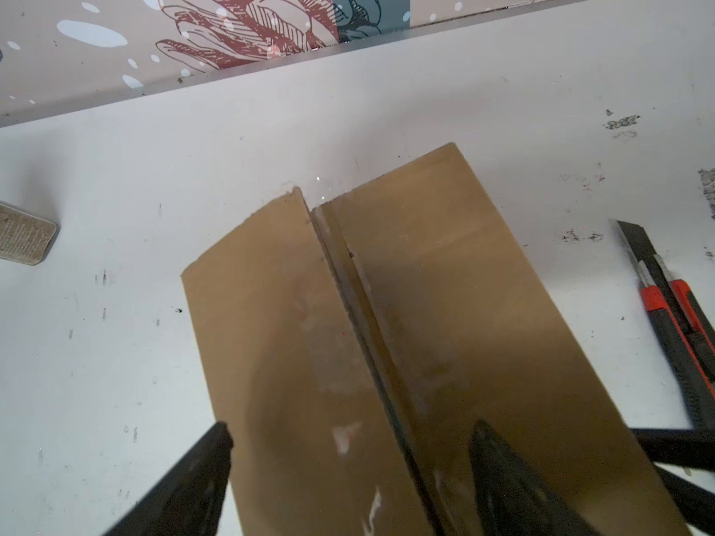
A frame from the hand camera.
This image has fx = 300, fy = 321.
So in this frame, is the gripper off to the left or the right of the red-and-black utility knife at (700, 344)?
left
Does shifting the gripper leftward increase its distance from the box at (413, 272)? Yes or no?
Yes
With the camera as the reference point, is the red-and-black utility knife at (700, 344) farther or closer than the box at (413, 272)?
farther
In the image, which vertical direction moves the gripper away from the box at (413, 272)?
down
